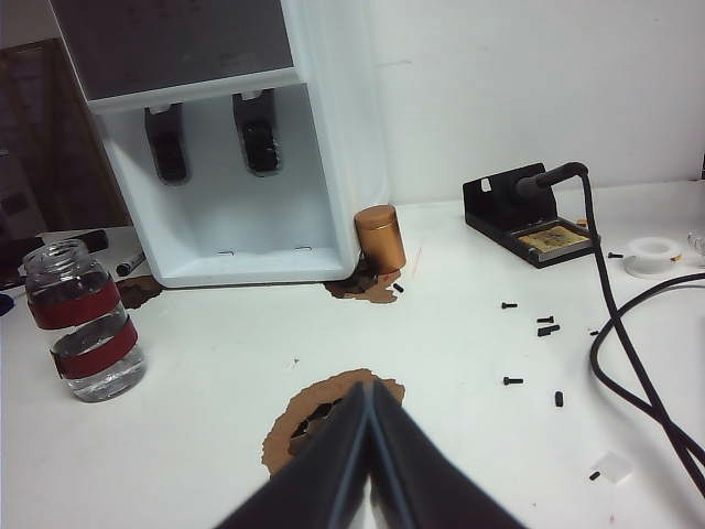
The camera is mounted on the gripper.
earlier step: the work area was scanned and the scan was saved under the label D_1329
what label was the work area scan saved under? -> D_1329
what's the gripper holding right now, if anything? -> nothing that i can see
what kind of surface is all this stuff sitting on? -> it's all on a white tabletop with some brown worn-looking patches.
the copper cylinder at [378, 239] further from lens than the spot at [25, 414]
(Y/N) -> Y
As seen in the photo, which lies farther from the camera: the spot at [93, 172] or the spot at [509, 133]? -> spot at [93, 172]
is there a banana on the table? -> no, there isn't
